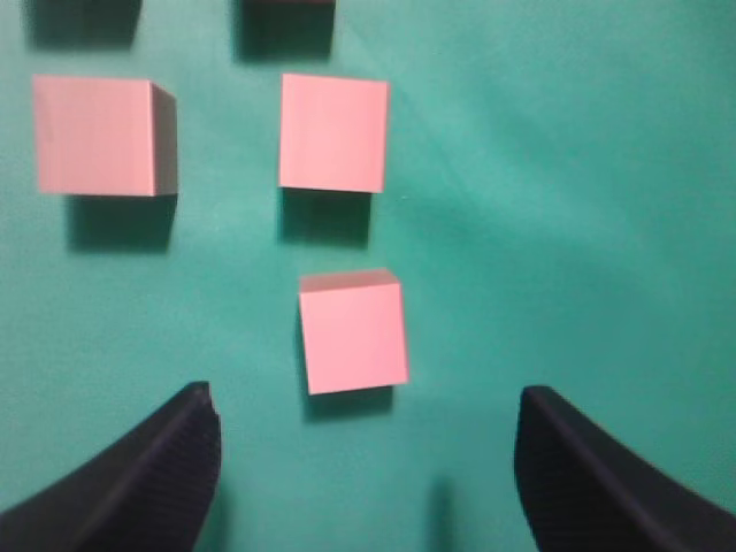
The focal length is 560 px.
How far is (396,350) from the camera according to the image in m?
0.167

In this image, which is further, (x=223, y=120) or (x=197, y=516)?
(x=223, y=120)

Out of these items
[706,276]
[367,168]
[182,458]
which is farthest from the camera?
[706,276]

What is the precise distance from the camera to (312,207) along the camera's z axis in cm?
18.8

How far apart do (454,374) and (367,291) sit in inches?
2.30

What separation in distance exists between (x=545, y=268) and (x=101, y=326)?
152mm

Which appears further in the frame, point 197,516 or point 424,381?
point 424,381

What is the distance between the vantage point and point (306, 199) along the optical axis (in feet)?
0.614

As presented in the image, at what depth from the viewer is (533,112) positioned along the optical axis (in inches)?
7.59

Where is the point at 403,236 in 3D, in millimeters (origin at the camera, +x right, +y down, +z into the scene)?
(11, -6, 193)

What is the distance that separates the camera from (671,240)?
0.675ft

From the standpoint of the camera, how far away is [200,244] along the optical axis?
0.185m

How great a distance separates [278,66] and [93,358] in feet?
0.370

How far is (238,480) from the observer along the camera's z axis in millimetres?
198

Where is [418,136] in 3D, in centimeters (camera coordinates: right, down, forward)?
(1.6, -4.0, 18.9)

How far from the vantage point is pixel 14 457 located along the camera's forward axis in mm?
188

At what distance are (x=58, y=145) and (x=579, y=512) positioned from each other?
14.6 centimetres

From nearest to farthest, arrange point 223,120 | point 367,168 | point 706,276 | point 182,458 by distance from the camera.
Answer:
point 182,458 < point 367,168 < point 223,120 < point 706,276

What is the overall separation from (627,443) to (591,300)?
0.058 m

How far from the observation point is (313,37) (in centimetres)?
18.1

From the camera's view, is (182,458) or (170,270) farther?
(170,270)

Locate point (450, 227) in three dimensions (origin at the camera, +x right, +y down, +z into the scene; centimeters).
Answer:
(2.7, -1.0, 19.5)

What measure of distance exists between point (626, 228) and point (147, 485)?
0.177 m
